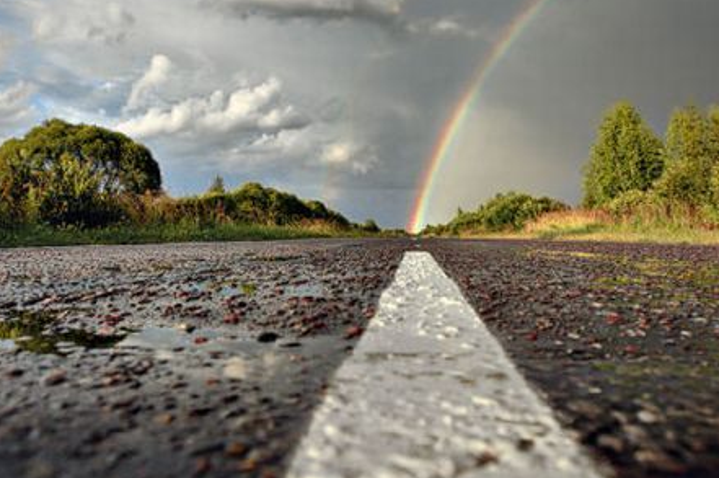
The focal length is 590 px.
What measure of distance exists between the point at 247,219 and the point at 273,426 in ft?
81.2

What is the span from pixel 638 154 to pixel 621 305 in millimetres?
49503

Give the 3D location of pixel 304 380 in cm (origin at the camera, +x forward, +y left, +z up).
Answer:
(204, 18, -47)

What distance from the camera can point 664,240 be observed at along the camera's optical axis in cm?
1748

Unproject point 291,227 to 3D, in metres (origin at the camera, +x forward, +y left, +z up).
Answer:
(26.93, 3.04, 0.56)

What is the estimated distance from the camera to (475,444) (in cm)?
139

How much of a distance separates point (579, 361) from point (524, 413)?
2.60ft

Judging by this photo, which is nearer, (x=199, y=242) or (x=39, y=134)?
(x=199, y=242)

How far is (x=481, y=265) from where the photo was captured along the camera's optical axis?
25.4 feet

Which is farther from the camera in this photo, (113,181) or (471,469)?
(113,181)

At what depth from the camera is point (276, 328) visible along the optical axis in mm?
3100

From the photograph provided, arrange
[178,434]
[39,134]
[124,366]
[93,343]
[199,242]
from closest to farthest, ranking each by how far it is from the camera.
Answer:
[178,434] < [124,366] < [93,343] < [199,242] < [39,134]

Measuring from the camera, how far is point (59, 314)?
3.66m

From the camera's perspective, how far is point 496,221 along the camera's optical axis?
5789 centimetres

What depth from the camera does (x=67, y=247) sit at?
12.0 metres

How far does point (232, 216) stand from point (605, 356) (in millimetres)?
23627

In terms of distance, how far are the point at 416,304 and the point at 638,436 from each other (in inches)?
86.9

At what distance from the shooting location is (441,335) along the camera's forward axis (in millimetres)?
2664

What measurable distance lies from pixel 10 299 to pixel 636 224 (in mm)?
21661

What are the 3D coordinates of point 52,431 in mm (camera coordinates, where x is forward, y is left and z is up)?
(1638, 788, -492)

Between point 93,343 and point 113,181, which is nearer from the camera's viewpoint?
point 93,343

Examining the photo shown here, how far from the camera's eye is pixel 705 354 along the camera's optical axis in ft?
7.74

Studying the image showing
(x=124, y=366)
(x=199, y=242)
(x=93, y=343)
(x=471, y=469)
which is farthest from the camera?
(x=199, y=242)
